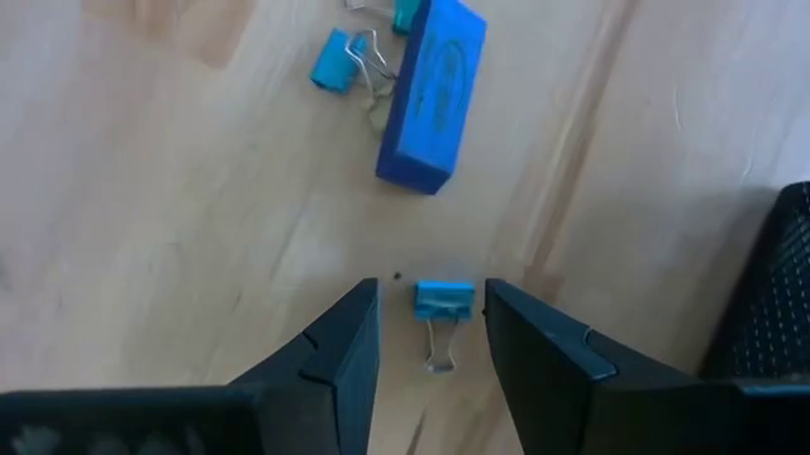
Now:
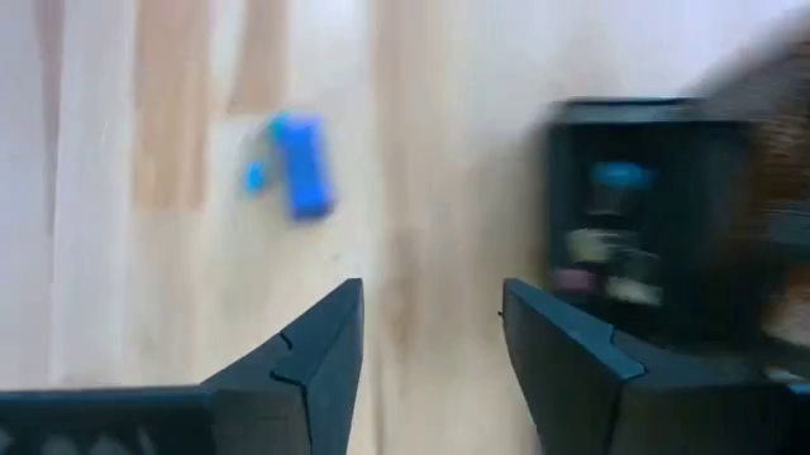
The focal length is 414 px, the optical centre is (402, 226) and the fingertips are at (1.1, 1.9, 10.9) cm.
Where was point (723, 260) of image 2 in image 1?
out of view
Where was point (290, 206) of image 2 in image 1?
[380, 142]
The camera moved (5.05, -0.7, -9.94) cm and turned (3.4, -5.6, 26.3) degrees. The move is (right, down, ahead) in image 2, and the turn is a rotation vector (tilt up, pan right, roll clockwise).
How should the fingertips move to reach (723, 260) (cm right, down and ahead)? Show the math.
Match in image 1: out of view, so can't triangulate
Depth ≈ 16.3 cm
Right of the camera ≈ 12.8 cm
Down from the camera ≈ 1.4 cm
Offset = (right, down, depth) - fingertips = (12.8, 1.4, 16.3) - (1.1, 1.9, 10.9) = (11.7, -0.5, 5.4) cm
If I closed now, would that point be between the fingertips? no
